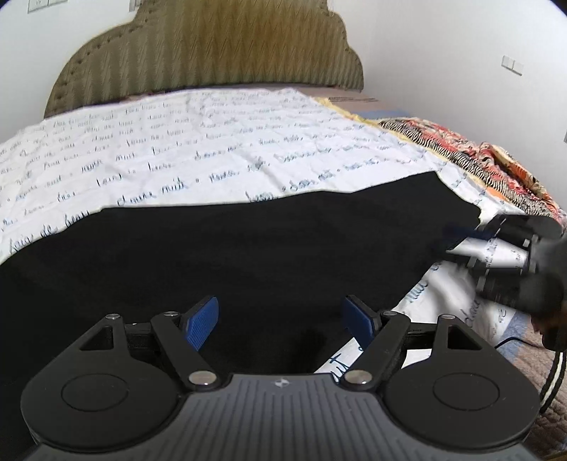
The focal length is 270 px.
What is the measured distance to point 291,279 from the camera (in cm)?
20.7

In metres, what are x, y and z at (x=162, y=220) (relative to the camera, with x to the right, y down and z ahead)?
(-0.111, -0.014, 0.232)

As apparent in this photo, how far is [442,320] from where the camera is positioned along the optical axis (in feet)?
0.279

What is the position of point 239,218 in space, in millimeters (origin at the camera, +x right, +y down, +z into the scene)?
(-40, -16, 253)

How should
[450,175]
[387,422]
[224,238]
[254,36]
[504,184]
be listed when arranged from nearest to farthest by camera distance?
[387,422], [224,238], [450,175], [504,184], [254,36]

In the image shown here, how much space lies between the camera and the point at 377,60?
160.8 centimetres

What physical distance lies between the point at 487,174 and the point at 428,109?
3.703ft

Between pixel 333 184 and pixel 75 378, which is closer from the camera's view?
pixel 75 378

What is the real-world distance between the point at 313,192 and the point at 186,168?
0.174m

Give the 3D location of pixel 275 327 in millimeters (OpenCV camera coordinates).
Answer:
(-3, 63, 174)

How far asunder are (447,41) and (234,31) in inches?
57.07

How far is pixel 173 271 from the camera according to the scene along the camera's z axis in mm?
184

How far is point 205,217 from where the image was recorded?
0.248m

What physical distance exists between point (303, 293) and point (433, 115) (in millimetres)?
1911

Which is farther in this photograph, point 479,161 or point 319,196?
point 479,161

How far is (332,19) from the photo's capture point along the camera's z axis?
1208 mm

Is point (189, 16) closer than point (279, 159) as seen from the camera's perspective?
No

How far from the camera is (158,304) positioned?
0.160 metres

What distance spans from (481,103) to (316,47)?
3.801ft

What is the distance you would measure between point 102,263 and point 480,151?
1326 mm

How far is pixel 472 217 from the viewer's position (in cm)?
37.2

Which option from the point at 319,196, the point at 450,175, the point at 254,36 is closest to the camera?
the point at 319,196

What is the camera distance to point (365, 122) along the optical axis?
29.59 inches
